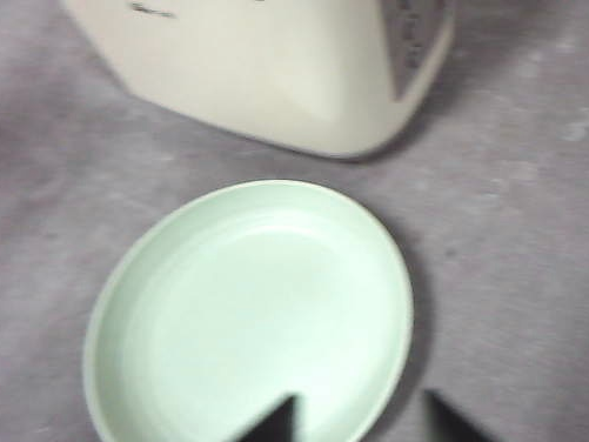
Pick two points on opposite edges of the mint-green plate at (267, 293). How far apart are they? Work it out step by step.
True size ≈ 20.0 cm
Edge pixels: (86, 338), (410, 328)
Size in the image = sqrt((410 - 86)^2 + (338 - 328)^2) = 324 px
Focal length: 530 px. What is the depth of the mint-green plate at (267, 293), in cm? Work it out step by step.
Distance from the camera = focal length * true size / size in the image = 530 * 20.0 / 324 = 32.7 cm
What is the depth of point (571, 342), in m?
0.303
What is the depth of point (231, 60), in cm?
31.0
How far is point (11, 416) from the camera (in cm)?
35.0
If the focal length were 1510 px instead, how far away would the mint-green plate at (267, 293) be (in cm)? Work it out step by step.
Distance from the camera = focal length * true size / size in the image = 1510 * 20.0 / 324 = 93.2 cm
